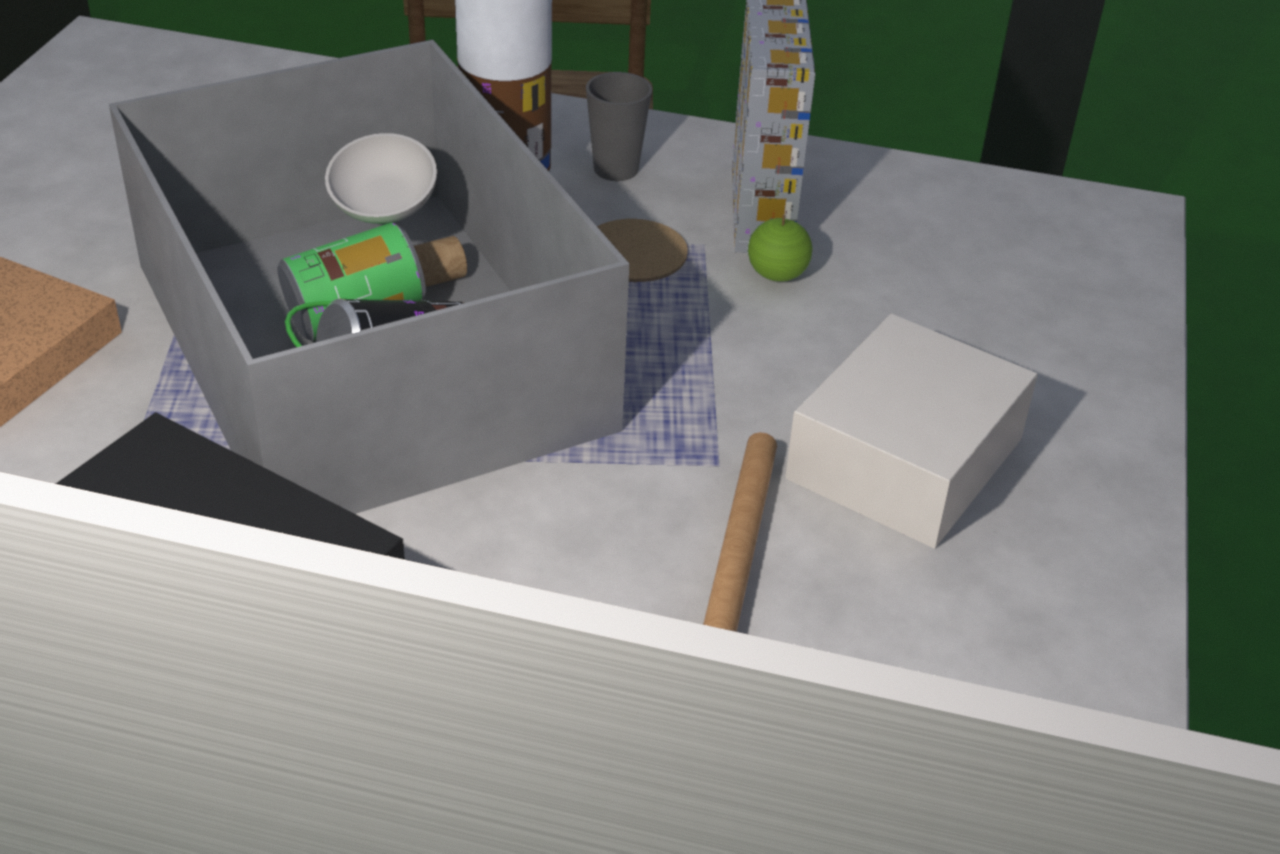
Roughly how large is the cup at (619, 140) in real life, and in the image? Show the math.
Actual size ≈ 10.8 cm
Endpoints: (619, 72), (619, 180)
Size in pixels = 180 − 72 = 108 px
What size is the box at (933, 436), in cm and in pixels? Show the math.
Actual size ≈ 15.8 cm
Endpoints: (822, 384), (998, 467)
Size in pixels = √((998 − 822)² + (467 − 384)²) = 195 px
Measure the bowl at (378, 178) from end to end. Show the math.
Actual size ≈ 9.7 cm
Endpoints: (325, 178), (435, 178)
Size in pixels = 435 − 325 = 110 px
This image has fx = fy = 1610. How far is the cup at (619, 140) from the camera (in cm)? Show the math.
Distance from the camera = focal length × actual size / size in pixels = 1610 × 10.8 / 108 = 161.0 cm
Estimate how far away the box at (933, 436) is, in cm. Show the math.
Distance from the camera = focal length × actual size / size in pixels = 1610 × 15.8 / 195 = 130.5 cm
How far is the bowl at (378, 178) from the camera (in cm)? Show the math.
Distance from the camera = focal length × actual size / size in pixels = 1610 × 9.7 / 110 = 142.0 cm
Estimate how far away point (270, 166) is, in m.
1.49
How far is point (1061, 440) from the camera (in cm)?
135.9
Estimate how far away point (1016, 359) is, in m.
1.44
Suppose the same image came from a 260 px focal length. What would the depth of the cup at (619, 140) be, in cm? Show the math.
Distance from the camera = focal length × actual size / size in pixels = 260 × 10.8 / 108 = 26.0 cm
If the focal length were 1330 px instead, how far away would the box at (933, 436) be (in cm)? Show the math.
Distance from the camera = focal length × actual size / size in pixels = 1330 × 15.8 / 195 = 107.8 cm
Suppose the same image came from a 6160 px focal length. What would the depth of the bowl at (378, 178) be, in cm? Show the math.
Distance from the camera = focal length × actual size / size in pixels = 6160 × 9.7 / 110 = 543.2 cm
